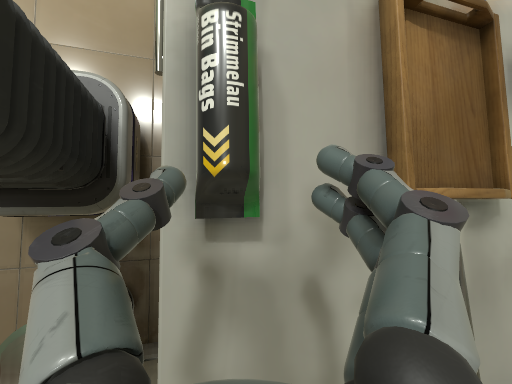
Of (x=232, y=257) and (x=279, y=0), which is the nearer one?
(x=232, y=257)

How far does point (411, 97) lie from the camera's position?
269mm

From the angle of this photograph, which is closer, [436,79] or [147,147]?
[436,79]

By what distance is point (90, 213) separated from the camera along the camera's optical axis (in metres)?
0.748

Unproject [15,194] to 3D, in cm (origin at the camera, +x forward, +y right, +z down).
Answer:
(68.5, -71.1, 0.7)

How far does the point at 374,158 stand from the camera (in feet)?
0.330

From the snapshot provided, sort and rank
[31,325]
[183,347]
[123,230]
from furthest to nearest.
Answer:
1. [183,347]
2. [123,230]
3. [31,325]

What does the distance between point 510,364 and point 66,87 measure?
92.3 cm

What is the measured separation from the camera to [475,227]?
0.968 ft

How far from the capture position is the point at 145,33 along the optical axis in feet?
3.507

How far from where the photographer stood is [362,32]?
26.8cm

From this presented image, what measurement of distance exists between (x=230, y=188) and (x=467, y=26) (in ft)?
1.285

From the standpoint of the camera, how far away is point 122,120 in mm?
782

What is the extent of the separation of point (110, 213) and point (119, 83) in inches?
46.76

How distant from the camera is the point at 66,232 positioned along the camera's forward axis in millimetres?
76

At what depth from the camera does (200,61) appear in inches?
6.83

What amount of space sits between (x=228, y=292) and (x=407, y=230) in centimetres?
17.5

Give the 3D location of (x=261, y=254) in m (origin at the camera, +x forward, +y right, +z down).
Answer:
(0.215, 0.005, 0.058)

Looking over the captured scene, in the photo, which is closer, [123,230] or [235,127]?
[123,230]

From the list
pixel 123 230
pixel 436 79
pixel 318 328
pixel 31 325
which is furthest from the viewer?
pixel 436 79

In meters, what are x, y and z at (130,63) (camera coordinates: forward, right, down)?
(1.040, -0.563, -0.577)

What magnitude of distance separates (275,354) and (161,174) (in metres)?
0.196

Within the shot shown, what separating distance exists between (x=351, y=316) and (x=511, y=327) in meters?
0.246
